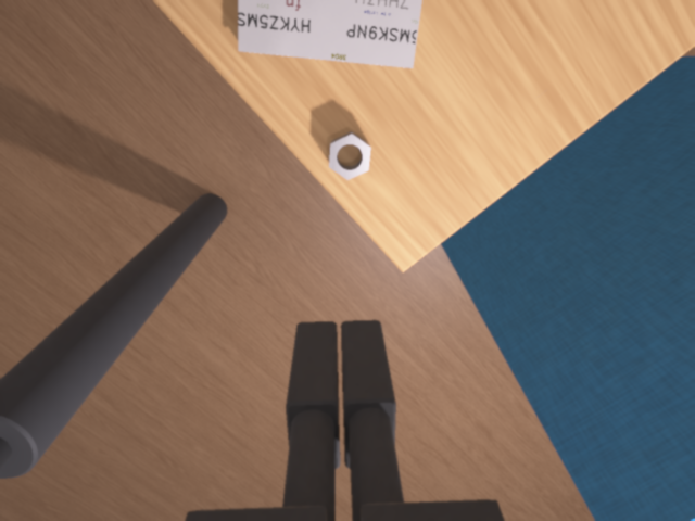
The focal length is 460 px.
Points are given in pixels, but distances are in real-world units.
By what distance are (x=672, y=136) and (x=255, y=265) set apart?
40.45 inches

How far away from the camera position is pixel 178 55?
1131 mm

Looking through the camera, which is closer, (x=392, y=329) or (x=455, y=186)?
(x=455, y=186)

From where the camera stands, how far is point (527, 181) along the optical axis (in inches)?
41.64

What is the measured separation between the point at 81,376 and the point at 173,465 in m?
1.268

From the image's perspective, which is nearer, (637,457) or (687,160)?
(637,457)

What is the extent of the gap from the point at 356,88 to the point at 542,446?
165.2 centimetres

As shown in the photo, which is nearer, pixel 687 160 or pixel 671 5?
pixel 671 5

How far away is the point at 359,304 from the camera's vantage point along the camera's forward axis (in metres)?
1.405

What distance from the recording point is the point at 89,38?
3.655 feet

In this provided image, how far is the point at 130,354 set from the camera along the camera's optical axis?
57.70 inches

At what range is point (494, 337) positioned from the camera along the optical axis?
743 mm

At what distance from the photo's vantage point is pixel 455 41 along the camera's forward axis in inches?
13.84

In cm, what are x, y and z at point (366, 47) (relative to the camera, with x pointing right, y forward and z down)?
(1.4, 34.2, -15.9)

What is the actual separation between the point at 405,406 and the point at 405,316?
350 mm

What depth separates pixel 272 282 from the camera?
137.3 cm

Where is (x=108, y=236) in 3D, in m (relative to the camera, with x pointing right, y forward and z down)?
(-0.683, 1.310, -0.070)
